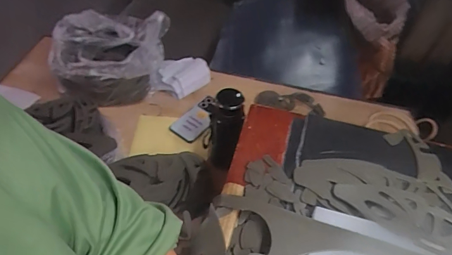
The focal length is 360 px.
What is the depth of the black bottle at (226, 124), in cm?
83.8
